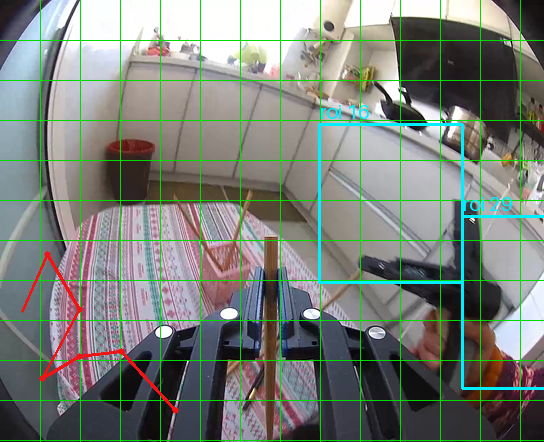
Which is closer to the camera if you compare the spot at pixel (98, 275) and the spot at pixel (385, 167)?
spot at pixel (98, 275)
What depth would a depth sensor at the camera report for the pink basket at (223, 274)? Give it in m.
0.339
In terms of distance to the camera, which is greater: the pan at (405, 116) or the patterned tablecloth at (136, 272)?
pan
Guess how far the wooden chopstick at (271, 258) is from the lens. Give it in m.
0.117
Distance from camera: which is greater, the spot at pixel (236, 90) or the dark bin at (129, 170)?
spot at pixel (236, 90)
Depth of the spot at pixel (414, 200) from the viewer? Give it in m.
0.693
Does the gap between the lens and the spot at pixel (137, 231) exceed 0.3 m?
yes
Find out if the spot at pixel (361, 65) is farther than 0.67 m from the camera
yes
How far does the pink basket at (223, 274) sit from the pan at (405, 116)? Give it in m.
1.169
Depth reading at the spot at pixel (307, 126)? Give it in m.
1.321
